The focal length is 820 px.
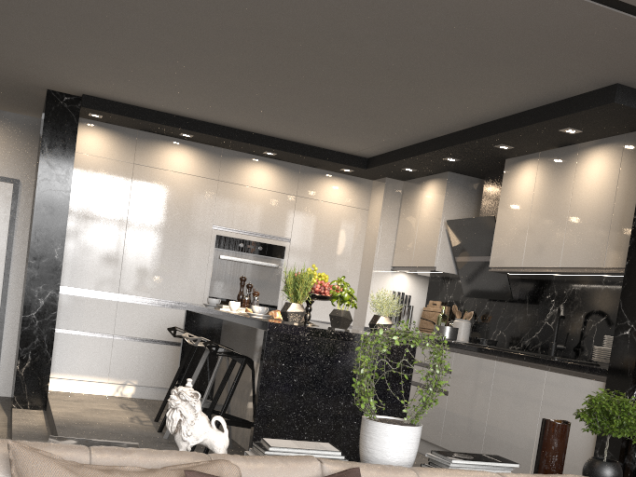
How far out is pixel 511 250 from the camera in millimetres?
5869

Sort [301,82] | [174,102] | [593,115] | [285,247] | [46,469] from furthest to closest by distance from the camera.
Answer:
[285,247], [174,102], [301,82], [593,115], [46,469]

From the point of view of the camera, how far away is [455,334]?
258 inches

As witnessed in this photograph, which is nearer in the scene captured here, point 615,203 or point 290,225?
point 615,203

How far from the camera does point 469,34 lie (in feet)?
13.4

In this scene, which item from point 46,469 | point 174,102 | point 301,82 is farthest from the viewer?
point 174,102

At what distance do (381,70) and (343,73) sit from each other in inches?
10.8

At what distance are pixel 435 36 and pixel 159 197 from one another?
375 centimetres

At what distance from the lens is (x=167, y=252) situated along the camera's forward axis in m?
7.33

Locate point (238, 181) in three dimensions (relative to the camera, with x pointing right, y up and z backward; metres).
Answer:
(-0.71, 0.50, -7.57)

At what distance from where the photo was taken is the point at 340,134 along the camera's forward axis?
6.72 m

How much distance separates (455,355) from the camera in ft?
19.6

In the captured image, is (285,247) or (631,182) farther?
(285,247)

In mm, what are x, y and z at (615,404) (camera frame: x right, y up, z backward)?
(1150, -636, -3056)

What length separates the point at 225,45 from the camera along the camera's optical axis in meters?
4.87

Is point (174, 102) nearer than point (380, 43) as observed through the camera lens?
No

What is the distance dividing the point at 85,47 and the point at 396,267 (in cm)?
345

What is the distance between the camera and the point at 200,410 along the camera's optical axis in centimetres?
252

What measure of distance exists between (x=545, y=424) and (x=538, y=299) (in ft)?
10.7

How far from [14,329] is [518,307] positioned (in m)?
4.73

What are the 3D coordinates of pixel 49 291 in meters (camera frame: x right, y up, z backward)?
(-2.15, -0.43, -6.66)

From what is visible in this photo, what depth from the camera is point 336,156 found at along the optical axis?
7410mm

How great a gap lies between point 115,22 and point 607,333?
11.7 feet
